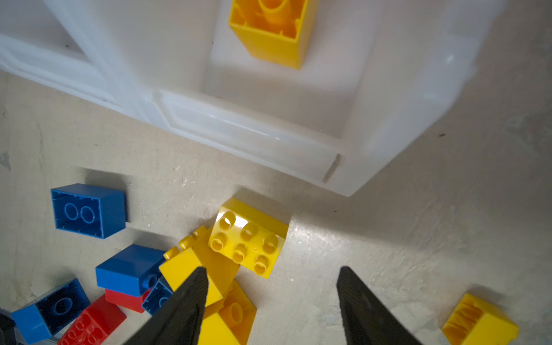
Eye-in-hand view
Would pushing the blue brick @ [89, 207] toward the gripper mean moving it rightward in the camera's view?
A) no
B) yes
B
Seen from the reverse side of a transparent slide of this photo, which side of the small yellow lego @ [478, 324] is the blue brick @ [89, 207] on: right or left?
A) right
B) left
A
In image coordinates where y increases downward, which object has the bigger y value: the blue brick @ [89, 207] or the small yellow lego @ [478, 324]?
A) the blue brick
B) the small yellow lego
B
